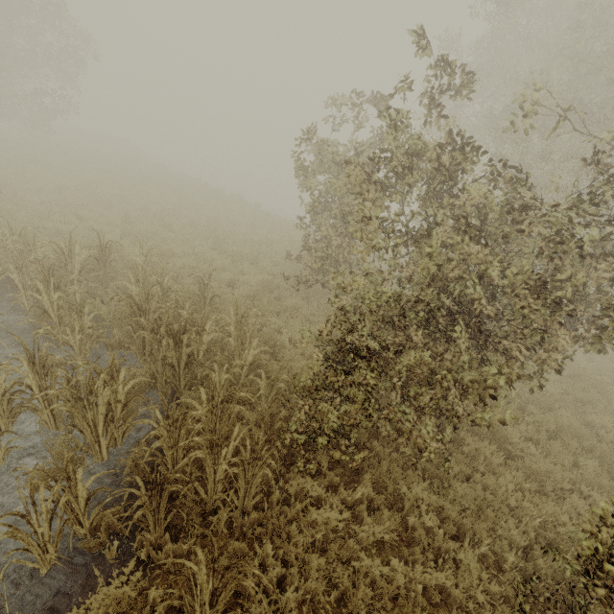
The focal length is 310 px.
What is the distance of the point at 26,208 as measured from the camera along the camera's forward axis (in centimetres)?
1159

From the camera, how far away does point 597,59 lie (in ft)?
32.8

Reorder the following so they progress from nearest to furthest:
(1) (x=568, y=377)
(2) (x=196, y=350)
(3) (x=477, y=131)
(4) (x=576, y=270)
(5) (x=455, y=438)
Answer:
(4) (x=576, y=270) < (2) (x=196, y=350) < (5) (x=455, y=438) < (1) (x=568, y=377) < (3) (x=477, y=131)

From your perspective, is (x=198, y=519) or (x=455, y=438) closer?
(x=198, y=519)

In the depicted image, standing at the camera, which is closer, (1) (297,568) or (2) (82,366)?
(1) (297,568)

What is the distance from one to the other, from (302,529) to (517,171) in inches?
239

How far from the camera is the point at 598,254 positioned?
4.38m

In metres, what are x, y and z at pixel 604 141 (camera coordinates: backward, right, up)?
(-4.32, 4.19, 2.33)

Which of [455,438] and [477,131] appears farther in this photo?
[477,131]

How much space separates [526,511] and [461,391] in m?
2.45

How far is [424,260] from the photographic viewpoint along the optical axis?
4293 mm

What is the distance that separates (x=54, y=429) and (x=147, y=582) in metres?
2.85

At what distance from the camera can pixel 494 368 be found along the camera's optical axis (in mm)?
4062

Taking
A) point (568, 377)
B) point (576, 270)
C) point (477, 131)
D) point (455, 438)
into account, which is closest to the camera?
point (576, 270)

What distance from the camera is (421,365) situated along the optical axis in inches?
185

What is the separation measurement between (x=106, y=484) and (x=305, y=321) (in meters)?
5.91

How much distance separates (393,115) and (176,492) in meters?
6.00

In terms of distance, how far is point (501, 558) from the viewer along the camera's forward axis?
452cm

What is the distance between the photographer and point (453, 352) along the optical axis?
4.55m

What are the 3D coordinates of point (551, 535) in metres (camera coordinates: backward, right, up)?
(-4.73, 3.76, -3.52)

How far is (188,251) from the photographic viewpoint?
1166cm

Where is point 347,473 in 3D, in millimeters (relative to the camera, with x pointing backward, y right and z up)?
(-5293, 703, -2870)

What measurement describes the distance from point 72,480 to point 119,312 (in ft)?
14.3
